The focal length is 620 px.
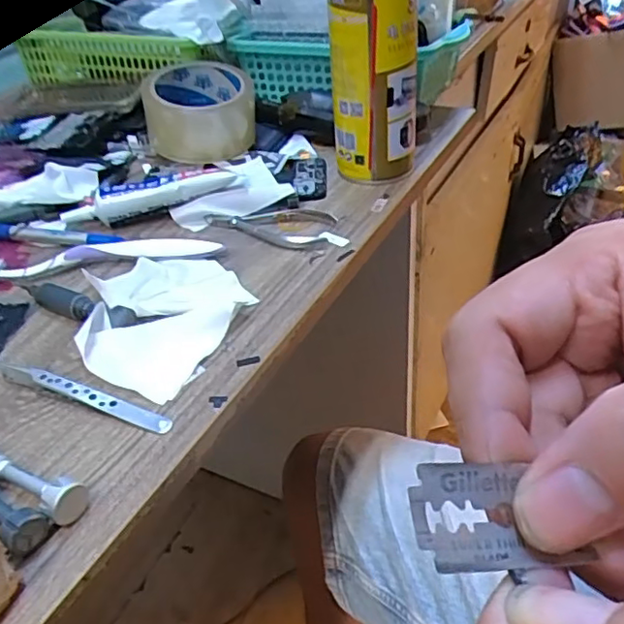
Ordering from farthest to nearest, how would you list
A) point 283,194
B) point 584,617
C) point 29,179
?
point 29,179
point 283,194
point 584,617

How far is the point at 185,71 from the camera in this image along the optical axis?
1.953 feet

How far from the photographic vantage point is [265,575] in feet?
3.569

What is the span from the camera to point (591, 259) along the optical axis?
161 mm

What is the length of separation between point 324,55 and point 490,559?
574 millimetres

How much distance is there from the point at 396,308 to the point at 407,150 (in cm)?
50.0

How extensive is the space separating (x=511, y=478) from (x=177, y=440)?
0.663ft

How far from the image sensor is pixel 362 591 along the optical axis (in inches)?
19.12

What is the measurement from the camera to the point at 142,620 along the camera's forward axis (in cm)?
97.6

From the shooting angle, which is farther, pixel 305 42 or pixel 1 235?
pixel 305 42

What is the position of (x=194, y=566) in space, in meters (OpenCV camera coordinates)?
(-0.199, 0.430, 1.048)

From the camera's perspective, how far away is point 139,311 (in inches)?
14.94

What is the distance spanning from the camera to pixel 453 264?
147.8cm

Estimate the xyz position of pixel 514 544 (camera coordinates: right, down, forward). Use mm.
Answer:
(42, 48, 128)

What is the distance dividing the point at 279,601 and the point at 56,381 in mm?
815

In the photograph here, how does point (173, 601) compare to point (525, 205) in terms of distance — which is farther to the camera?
point (525, 205)

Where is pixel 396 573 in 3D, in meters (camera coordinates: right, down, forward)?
(0.063, 0.194, 0.459)

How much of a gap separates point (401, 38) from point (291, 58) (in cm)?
22.1

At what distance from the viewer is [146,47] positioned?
67.4cm

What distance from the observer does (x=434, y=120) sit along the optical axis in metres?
0.587

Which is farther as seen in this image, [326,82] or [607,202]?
[607,202]

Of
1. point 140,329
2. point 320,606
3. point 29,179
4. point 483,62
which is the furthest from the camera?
point 483,62

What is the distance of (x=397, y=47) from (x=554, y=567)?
39.7 cm
